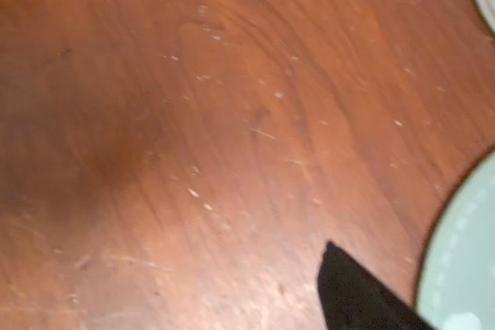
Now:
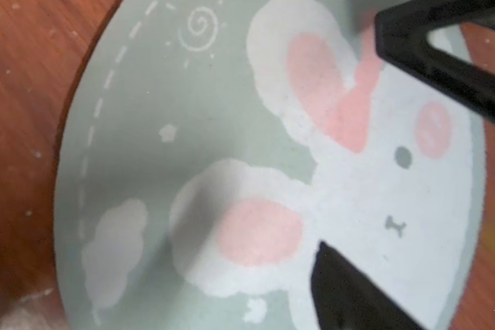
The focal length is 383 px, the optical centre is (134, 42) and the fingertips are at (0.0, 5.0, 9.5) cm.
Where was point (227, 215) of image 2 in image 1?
out of view
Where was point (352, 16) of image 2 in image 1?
out of view
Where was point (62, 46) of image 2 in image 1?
[429, 193]
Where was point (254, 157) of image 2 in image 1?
out of view
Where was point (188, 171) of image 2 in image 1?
out of view
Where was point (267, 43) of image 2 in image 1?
out of view
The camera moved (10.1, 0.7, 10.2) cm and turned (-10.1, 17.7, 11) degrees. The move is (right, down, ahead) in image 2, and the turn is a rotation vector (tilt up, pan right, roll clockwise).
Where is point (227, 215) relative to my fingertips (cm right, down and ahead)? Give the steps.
In image 1: out of view, so can't triangulate
Depth ≈ 12.4 cm
Right of the camera ≈ 3.0 cm
Down from the camera ≈ 5.2 cm
Offset = (right, down, depth) - fingertips = (3.0, 5.2, 12.4) - (0.0, 5.0, 9.5) = (3.0, 0.2, 2.9) cm
Would the fingertips close on that exact spot? no
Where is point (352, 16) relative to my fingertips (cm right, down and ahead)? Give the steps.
In image 1: out of view, so can't triangulate
Depth ≈ 14.2 cm
Right of the camera = (x - centre x) * depth / focal length = (352 - 134) * 14.2 / 383 = 8.1 cm
Down from the camera = (y - centre y) * depth / focal length = (16 - 42) * 14.2 / 383 = -1.0 cm
Offset = (right, down, depth) - fingertips = (8.1, -1.0, 14.2) - (0.0, 5.0, 9.5) = (8.1, -6.0, 4.7) cm
Would the fingertips close on that exact spot? no
